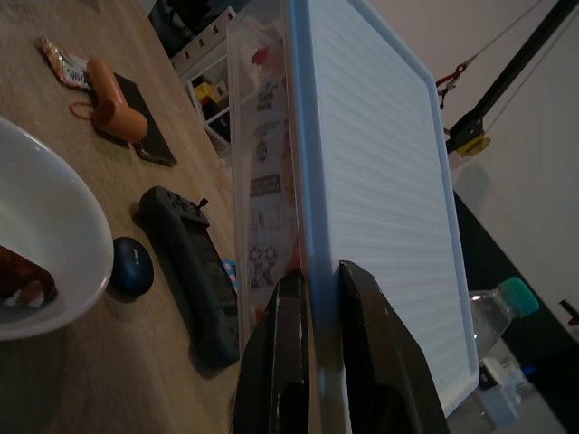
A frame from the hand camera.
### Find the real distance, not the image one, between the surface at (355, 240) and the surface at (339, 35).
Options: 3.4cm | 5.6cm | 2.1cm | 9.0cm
9.0cm

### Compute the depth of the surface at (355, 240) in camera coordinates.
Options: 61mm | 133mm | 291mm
133mm

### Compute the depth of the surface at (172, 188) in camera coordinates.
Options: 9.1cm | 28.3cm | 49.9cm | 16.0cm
49.9cm

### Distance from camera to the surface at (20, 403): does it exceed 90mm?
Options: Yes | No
Yes

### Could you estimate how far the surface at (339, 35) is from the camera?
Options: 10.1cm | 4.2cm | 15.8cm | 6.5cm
15.8cm

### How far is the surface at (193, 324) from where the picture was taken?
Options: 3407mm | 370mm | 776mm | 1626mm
370mm

